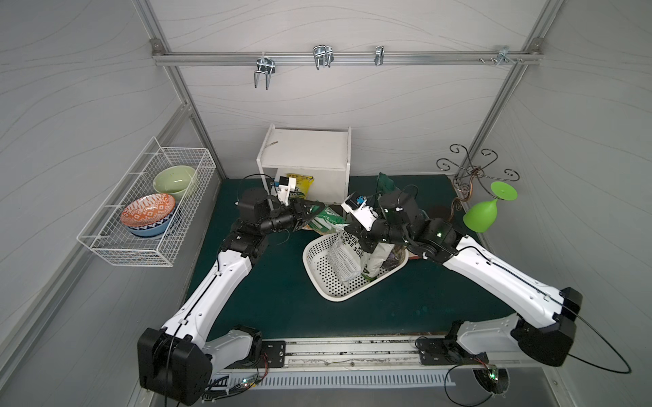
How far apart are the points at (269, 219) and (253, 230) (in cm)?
5.4
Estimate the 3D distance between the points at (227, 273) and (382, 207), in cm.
34.0
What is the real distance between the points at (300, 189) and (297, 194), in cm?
2.3
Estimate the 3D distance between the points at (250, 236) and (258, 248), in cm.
3.8
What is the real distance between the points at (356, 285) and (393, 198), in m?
0.48
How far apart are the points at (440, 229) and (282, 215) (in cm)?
36.5
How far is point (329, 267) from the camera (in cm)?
92.9
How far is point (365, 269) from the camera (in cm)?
84.6
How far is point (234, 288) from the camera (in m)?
0.51
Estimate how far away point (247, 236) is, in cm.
56.7
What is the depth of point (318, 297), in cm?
78.8
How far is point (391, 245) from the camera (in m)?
0.56
